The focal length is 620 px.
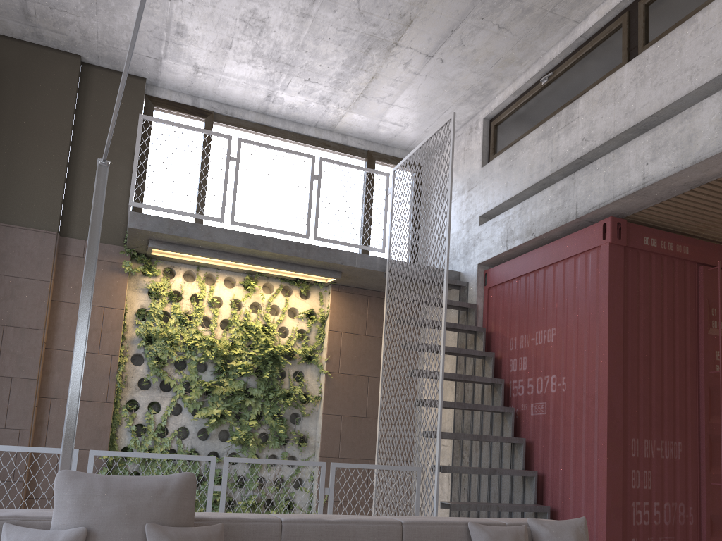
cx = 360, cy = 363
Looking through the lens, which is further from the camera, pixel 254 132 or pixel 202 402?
pixel 254 132

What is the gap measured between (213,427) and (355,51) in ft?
13.9

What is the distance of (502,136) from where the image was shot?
22.6ft

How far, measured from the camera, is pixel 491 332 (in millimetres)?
6702

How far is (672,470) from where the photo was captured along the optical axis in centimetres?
520

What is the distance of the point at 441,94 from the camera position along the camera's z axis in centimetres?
694

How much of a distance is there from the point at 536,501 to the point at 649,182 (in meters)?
2.89

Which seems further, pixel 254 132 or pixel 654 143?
pixel 254 132

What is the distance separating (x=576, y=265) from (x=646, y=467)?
6.06 feet

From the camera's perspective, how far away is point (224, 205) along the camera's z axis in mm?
6272

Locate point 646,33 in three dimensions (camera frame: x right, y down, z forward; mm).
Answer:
(2322, -2683, 5021)

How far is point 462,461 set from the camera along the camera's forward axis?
6768 mm

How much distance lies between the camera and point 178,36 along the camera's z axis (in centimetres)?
623

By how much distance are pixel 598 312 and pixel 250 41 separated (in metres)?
4.32

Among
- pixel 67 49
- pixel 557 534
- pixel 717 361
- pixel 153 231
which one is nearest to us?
pixel 557 534

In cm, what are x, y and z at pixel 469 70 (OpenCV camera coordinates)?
(114, -307, 648)

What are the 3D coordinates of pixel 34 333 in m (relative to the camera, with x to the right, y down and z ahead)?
(-3.26, -0.30, 6.19)

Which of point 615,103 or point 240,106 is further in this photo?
point 240,106

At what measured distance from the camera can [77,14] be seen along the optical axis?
5987mm

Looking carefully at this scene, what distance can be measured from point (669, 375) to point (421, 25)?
3930mm

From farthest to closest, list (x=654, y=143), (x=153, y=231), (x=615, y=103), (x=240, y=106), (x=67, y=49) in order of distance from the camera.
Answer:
(x=240, y=106) > (x=67, y=49) > (x=153, y=231) > (x=615, y=103) > (x=654, y=143)

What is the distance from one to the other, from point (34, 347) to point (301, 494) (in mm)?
3267

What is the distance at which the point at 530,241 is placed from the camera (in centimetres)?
609
